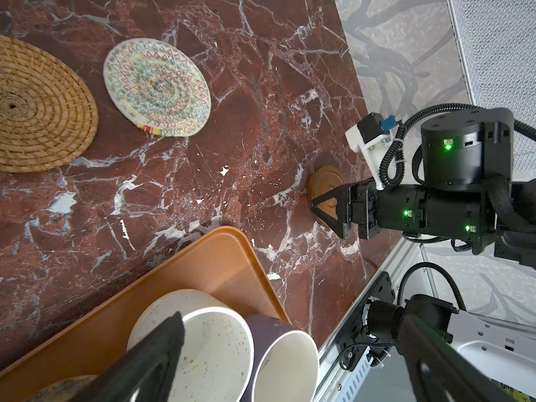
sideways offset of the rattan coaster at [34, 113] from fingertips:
Left by 219 millimetres.
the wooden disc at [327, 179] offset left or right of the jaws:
Right by 70 millimetres.
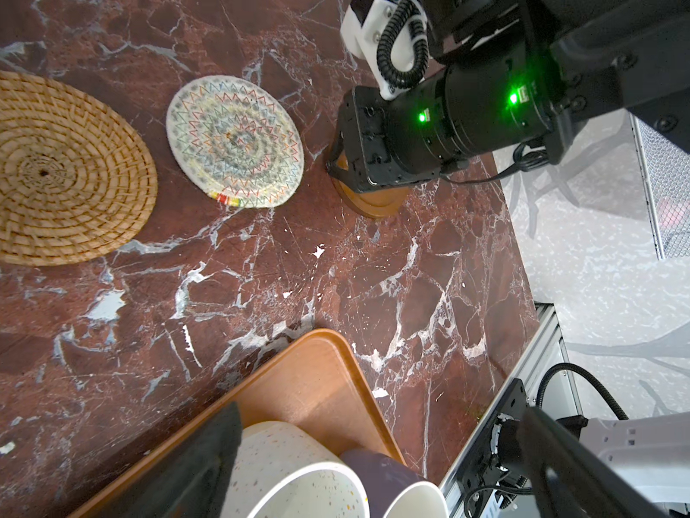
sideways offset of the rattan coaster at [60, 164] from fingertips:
Left by 192 millimetres.
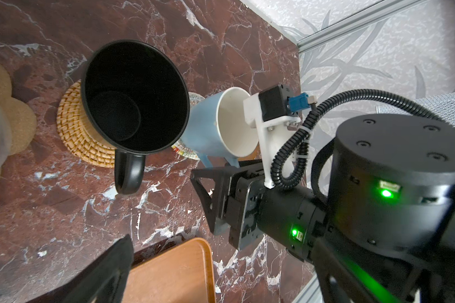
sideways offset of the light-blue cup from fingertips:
Left by 2 millimetres.
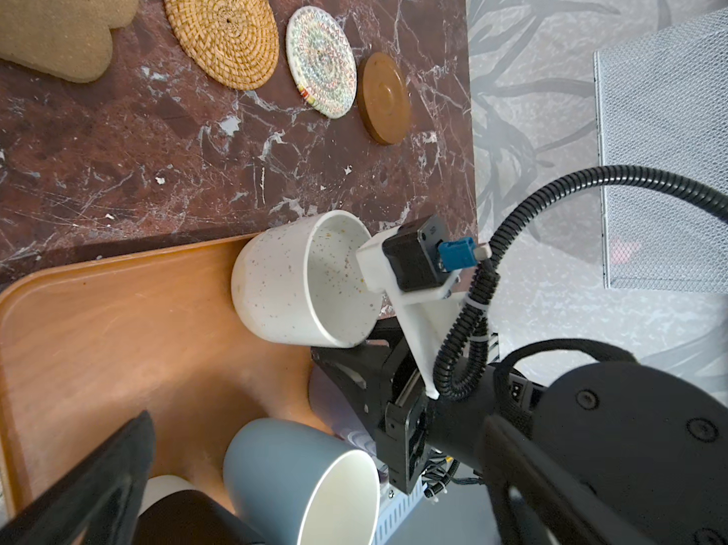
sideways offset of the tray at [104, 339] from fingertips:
Left by 134 millimetres.
